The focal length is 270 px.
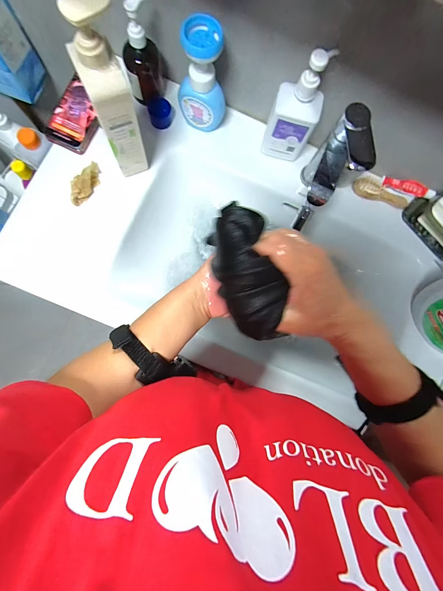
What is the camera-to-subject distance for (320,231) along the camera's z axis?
624mm

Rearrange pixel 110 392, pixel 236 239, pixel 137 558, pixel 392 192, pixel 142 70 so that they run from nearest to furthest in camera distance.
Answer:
1. pixel 137 558
2. pixel 236 239
3. pixel 110 392
4. pixel 142 70
5. pixel 392 192

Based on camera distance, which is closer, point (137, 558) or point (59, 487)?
point (137, 558)

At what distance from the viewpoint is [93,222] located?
540 millimetres

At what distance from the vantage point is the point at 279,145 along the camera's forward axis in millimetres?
530

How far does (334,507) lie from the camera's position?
0.552 feet

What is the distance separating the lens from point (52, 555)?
0.423 ft

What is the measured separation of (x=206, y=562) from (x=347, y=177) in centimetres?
62.3

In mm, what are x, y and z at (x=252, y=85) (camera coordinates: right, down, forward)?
(59, -401, 516)

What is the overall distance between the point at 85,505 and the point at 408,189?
715 millimetres

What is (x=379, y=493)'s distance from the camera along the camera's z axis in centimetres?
18.7

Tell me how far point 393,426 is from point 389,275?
420 mm

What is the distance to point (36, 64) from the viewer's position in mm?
649

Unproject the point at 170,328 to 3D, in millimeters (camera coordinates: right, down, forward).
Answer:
(-60, 39, 318)

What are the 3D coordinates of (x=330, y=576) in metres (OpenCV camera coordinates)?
(0.057, 0.146, 0.140)

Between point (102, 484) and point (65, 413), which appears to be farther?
point (65, 413)

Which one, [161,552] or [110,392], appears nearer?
[161,552]

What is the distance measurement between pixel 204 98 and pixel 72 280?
1.389 feet

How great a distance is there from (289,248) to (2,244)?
1.730ft

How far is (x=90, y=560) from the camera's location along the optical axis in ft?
0.421

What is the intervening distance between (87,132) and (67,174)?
3.47 inches

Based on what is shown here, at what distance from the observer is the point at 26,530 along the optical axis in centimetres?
13.7

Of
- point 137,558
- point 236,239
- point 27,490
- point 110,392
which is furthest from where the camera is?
point 110,392
